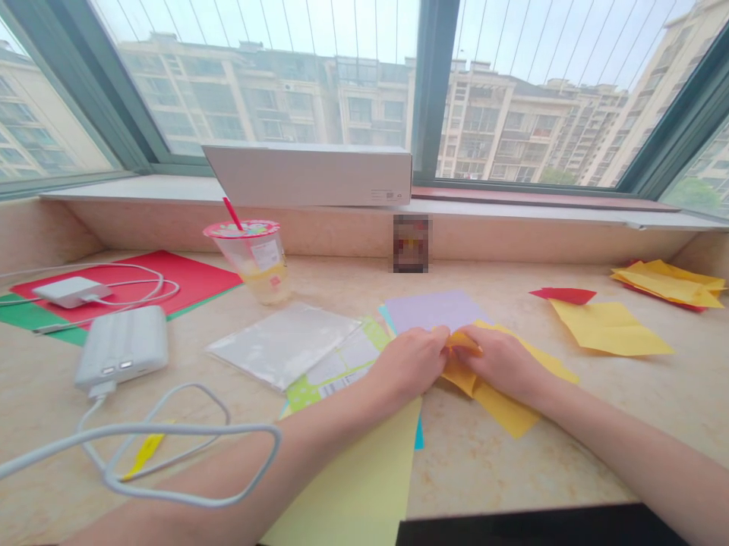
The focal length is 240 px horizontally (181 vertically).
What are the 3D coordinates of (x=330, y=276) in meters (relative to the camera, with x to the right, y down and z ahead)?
(-0.069, 0.011, 0.555)

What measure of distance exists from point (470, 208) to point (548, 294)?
31.2 centimetres

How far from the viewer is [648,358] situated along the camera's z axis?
283 mm

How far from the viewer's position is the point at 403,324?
40.3 cm

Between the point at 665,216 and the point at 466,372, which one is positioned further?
the point at 665,216

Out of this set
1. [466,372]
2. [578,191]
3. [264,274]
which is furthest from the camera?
[578,191]

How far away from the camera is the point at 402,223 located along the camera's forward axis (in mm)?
542

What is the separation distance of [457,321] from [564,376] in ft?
0.589

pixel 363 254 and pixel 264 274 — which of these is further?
pixel 363 254

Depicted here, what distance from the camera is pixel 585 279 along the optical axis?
48.5 centimetres

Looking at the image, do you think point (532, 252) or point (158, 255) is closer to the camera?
point (532, 252)

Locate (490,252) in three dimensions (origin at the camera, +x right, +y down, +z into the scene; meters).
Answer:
(0.330, -0.070, 0.576)

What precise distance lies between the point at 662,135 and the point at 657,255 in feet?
1.587

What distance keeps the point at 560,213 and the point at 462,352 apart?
523 millimetres

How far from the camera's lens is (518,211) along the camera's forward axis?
51.4cm

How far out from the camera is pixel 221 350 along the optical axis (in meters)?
0.384

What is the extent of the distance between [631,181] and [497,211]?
0.634m

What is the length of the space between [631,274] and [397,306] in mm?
597

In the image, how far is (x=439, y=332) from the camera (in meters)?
0.286

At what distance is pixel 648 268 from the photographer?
0.465 metres

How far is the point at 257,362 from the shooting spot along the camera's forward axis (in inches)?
14.03

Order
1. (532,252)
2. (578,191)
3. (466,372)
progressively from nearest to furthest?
(466,372) → (532,252) → (578,191)

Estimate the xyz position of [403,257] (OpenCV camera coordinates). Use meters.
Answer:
(0.089, -0.046, 0.544)
